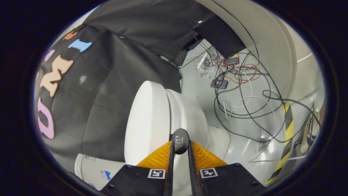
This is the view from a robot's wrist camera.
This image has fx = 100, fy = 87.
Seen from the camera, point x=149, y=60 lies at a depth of 90.3 cm.
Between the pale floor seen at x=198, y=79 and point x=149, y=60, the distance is 51.7 cm.
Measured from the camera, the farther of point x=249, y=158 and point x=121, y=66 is point x=121, y=66.
